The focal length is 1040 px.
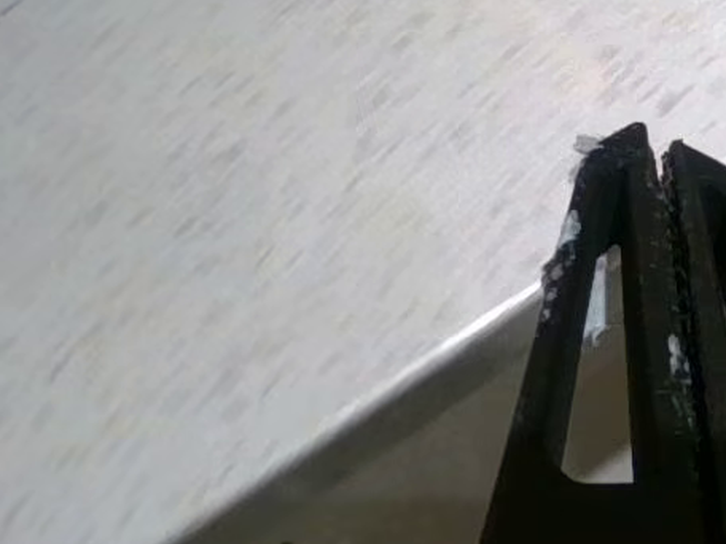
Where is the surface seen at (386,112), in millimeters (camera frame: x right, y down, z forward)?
(7, -43, 281)

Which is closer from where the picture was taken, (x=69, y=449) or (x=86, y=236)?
(x=69, y=449)

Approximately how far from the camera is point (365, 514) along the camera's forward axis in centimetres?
111.7

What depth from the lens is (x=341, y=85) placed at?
0.29m

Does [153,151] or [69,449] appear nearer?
[69,449]

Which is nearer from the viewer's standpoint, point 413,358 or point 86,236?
point 413,358

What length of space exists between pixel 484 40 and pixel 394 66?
26mm

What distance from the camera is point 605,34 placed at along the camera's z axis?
0.28m

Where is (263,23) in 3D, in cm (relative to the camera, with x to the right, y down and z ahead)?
(-2.7, -7.0, 29.9)

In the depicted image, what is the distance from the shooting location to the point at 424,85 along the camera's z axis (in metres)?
0.28

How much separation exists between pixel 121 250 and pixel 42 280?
0.02 m

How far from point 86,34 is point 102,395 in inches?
4.18

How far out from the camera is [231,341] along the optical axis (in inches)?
10.40

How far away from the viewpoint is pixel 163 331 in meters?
0.27

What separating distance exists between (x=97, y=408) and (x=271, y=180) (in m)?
0.07

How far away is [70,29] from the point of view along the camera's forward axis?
0.31 meters

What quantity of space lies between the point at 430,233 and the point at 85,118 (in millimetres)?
101

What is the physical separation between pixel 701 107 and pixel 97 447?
0.17m

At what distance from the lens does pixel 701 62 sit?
0.883 feet

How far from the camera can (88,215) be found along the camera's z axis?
285 mm

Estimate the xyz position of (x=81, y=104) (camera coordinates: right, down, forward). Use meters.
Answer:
(-0.074, -0.046, 0.299)
